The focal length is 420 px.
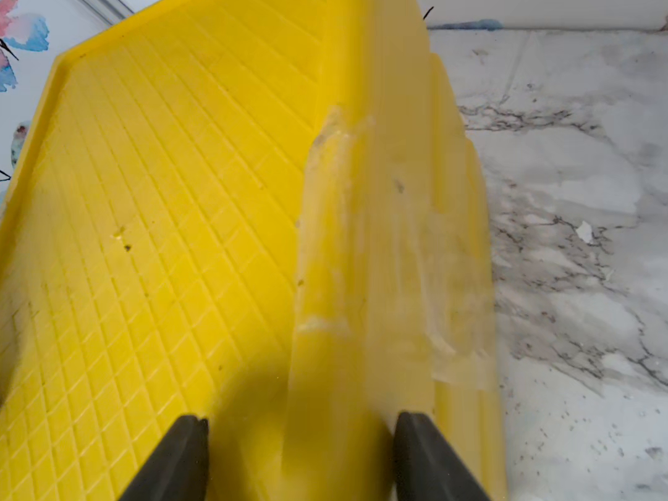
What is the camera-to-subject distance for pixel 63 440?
0.393 feet

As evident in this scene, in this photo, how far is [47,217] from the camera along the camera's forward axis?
160 millimetres

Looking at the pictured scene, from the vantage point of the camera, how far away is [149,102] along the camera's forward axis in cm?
14.7

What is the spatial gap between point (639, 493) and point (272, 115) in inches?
10.32

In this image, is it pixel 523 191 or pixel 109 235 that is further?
pixel 523 191

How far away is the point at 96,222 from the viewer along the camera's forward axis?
0.468 feet

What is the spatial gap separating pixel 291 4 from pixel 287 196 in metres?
0.061

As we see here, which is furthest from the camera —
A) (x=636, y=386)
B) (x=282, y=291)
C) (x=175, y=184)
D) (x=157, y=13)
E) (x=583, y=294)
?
(x=583, y=294)

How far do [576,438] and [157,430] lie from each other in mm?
242

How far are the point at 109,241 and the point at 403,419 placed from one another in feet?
0.353

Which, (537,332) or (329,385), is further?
(537,332)

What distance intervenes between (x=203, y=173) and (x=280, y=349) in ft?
0.192

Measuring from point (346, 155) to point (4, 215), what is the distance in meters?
0.170

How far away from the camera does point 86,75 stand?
17.7 centimetres

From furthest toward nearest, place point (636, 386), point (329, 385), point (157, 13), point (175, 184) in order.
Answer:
point (636, 386), point (157, 13), point (175, 184), point (329, 385)

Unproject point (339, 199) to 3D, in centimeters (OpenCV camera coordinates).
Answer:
(0.1, -1.0, 8.7)

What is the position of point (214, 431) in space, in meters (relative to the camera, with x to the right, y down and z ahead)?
(-0.028, 0.038, 0.097)

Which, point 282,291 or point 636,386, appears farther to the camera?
point 636,386

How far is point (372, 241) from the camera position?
88mm

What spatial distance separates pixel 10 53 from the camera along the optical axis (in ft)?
1.633

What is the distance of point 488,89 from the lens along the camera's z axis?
340 mm

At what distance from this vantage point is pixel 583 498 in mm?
252

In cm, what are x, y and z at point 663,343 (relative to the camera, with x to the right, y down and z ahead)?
(17.9, 4.6, 25.5)
